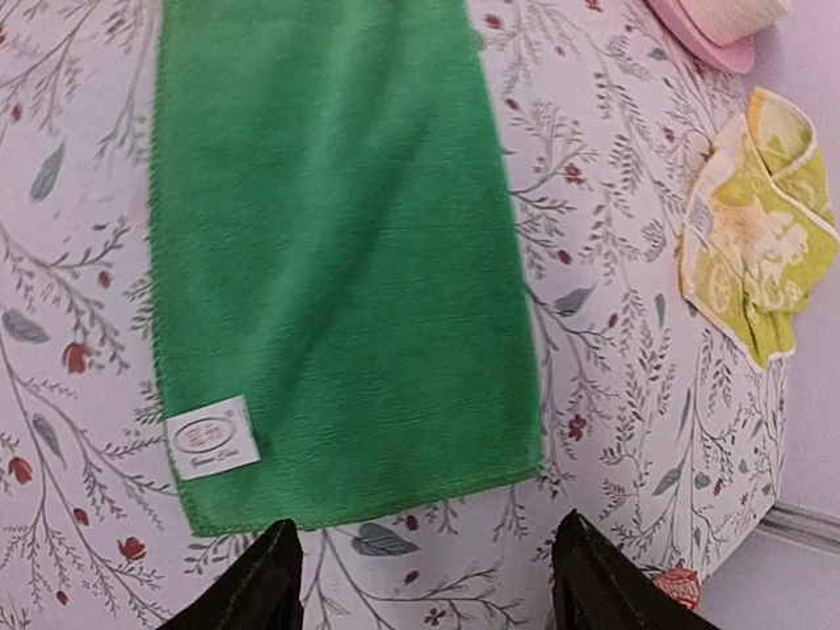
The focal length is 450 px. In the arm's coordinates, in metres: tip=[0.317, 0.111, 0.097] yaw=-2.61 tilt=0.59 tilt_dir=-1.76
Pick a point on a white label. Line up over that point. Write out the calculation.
White label: at (211, 440)
Spot straight below the gripper: (340, 444)
Offset right in the picture ≈ -0.051 m
Offset up in the picture ≈ 0.004 m
Picture right, in the arm's axes = (cos(yaw), sin(yaw)) = (cos(-2.61), sin(-2.61)) = (-0.862, -0.507)
Picture up, in the arm's axes = (-sin(yaw), cos(yaw)) = (0.507, -0.862)
Move = offset right * picture right + offset up * picture up = -0.051 * (-0.862, -0.507) + 0.004 * (0.507, -0.862) = (0.046, 0.022) m
New position = tip + move = (0.317, 0.111) + (0.046, 0.022) = (0.363, 0.133) m
Length of the move = sqrt(0.046^2 + 0.022^2) = 0.051 m
Lined up before the move (within 0.02 m)? 0.051 >= 0.02, so no
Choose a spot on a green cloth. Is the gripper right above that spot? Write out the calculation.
Green cloth: at (336, 269)
Spot straight below the gripper: (340, 444)
Offset right in the picture ≈ 0.001 m
Offset up in the picture ≈ 0.069 m
Picture right, in the arm's axes = (cos(yaw), sin(yaw)) = (cos(-2.61), sin(-2.61)) = (-0.862, -0.507)
Picture up, in the arm's axes = (-sin(yaw), cos(yaw)) = (0.507, -0.862)
Move = offset right * picture right + offset up * picture up = 0.001 * (-0.862, -0.507) + 0.069 * (0.507, -0.862) = (0.034, -0.060) m
New position = tip + move = (0.317, 0.111) + (0.034, -0.060) = (0.351, 0.051) m
Length of the move = sqrt(0.034^2 + (-0.060)^2) = 0.069 m
Lined up (within 0.02 m)? 0.069 >= 0.02, so no
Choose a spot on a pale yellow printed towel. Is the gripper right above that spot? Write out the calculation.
Pale yellow printed towel: at (759, 236)
Spot straight below the gripper: (340, 444)
Offset right in the picture ≈ 0.310 m
Offset up in the picture ≈ 0.102 m
Picture right, in the arm's axes = (cos(yaw), sin(yaw)) = (cos(-2.61), sin(-2.61)) = (-0.862, -0.507)
Picture up, in the arm's axes = (-sin(yaw), cos(yaw)) = (0.507, -0.862)
Move = offset right * picture right + offset up * picture up = 0.310 * (-0.862, -0.507) + 0.102 * (0.507, -0.862) = (-0.216, -0.245) m
New position = tip + move = (0.317, 0.111) + (-0.216, -0.245) = (0.101, -0.134) m
Length of the move = sqrt((-0.216)^2 + (-0.245)^2) = 0.327 m
Lined up (within 0.02 m)? 0.327 >= 0.02, so no
